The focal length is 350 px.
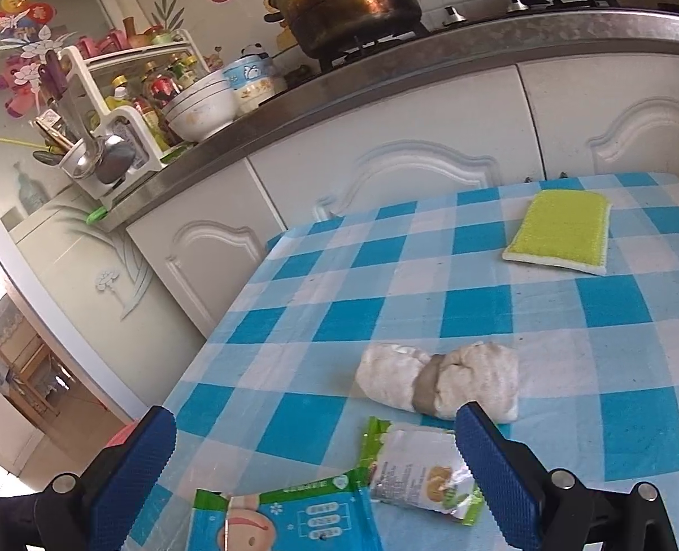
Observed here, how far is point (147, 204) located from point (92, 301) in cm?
29.5

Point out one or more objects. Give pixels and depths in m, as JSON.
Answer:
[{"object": "crumpled white wad", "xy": [440, 381], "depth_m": 0.183}, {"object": "yellow-green sponge", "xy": [561, 230], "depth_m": 0.267}, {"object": "blue checked tablecloth", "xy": [599, 322], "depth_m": 0.194}, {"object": "blue wet-wipe wrapper", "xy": [286, 545], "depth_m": 0.141}]

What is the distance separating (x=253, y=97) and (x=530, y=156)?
0.520 metres

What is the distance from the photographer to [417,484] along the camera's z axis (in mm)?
145

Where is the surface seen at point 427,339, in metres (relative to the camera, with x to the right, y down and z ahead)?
(0.067, 0.047, 0.254)

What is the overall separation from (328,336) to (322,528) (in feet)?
0.580

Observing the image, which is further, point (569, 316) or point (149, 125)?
point (149, 125)

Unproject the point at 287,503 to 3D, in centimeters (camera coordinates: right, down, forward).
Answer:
(-2.8, 12.5, 16.0)

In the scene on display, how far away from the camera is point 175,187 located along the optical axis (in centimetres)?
57.4

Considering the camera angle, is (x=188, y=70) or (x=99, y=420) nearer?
(x=188, y=70)

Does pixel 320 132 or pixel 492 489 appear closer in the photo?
pixel 492 489

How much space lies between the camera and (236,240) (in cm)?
62.8

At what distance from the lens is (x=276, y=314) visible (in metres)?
0.371

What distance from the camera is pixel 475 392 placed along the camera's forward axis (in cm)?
16.8

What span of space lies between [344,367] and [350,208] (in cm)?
31.3

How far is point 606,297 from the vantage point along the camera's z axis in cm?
20.7

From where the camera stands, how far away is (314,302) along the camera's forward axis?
358mm

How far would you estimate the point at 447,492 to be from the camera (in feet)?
0.450
